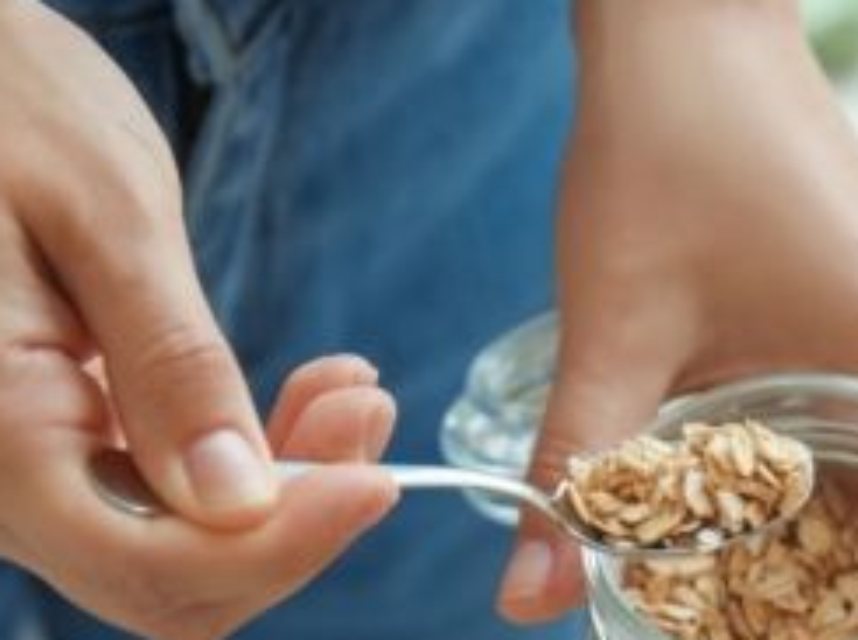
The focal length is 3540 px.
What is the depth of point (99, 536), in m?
0.59
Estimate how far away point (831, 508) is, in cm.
66.6
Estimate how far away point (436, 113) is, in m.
0.75
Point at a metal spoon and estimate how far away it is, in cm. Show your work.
Pixel: (432, 477)
Edges: (89, 470), (775, 526)
Apparent span = √((775 - 89)² + (526 - 470)²) = 688 px
Physical span ≈ 11.7 cm
Depth = focal length · physical span / apparent span = 3540 · 11.7 / 688 = 60.2 cm
